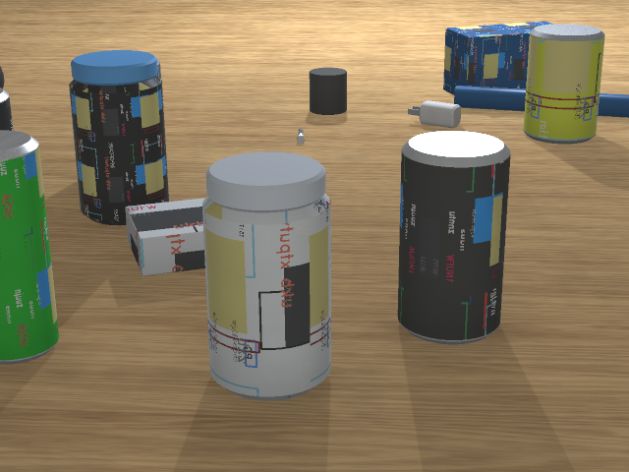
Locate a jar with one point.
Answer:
(268, 274)

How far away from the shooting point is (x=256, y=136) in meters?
1.111

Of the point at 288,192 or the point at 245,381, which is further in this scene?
the point at 245,381

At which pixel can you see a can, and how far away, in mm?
[452, 235], 631 mm

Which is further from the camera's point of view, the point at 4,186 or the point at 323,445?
the point at 4,186

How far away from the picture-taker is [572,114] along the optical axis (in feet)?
3.477

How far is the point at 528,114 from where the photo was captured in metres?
1.088

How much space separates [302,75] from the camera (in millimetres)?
1382

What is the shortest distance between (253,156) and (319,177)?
5.1 centimetres

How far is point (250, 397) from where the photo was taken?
59.7 centimetres

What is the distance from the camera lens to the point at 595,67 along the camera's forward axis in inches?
41.39

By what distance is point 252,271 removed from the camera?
564 mm

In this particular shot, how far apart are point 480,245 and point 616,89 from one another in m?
0.733

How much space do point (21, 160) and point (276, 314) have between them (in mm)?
172

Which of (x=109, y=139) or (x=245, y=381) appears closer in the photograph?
(x=245, y=381)

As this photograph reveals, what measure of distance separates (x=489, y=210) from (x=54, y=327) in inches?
10.85

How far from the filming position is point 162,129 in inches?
33.88

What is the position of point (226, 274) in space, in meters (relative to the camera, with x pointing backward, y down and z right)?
(-0.572, 0.021, -0.048)

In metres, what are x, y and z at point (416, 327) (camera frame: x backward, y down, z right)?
(-0.664, 0.058, 0.064)
